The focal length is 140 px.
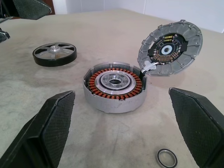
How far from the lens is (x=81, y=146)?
137 mm

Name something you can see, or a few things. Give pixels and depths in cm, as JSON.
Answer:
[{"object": "spoked rotor", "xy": [54, 54], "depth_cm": 28.1}]

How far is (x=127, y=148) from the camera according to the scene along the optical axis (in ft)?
0.445

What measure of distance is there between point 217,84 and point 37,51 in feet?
1.085

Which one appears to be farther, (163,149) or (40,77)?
(40,77)

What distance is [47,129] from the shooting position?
61mm

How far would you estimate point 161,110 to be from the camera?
0.575ft

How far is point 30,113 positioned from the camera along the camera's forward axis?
17.1cm

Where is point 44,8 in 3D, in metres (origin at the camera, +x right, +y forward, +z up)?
(-0.079, 0.163, 0.089)

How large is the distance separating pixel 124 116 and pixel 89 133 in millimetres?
46

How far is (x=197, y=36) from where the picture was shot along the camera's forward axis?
15.2 centimetres

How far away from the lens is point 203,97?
74mm

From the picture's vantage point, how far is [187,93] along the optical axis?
81 millimetres

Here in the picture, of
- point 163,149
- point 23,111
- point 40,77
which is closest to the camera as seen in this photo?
point 163,149

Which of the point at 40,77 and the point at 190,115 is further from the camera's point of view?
the point at 40,77

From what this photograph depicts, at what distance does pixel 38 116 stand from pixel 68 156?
83mm

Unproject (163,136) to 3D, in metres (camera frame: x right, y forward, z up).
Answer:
(0.057, 0.147, -0.056)

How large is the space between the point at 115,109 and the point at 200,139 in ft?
0.342
